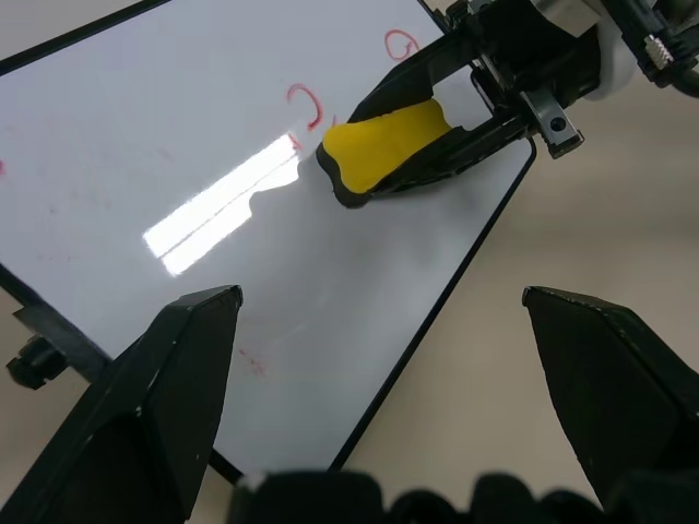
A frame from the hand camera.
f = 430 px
distance between pixel (267, 353) and the eraser at pixel (386, 144) (millimetres): 104
distance between pixel (98, 212) and pixel (227, 265) (millimetres): 47
distance between pixel (660, 436) and pixel (85, 290) (millimetres): 148
